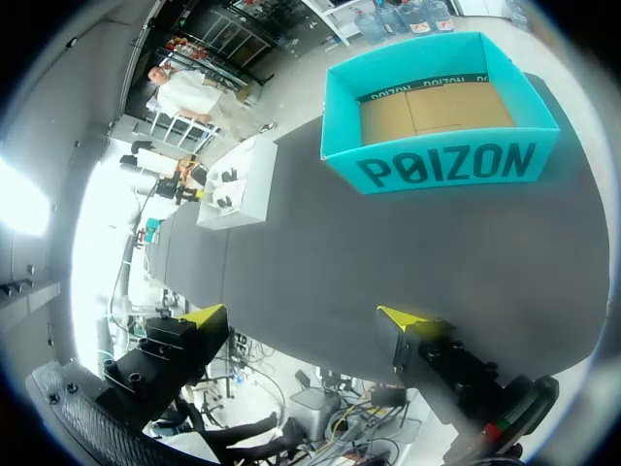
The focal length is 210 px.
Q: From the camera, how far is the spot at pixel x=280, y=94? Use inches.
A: 95.3
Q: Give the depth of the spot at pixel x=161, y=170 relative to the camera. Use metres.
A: 3.744
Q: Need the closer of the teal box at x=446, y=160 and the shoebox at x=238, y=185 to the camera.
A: teal box
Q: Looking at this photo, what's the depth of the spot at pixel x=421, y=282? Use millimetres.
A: 317
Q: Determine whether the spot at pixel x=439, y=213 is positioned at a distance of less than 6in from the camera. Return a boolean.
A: false
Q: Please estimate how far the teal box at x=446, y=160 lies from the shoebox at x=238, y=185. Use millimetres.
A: 662
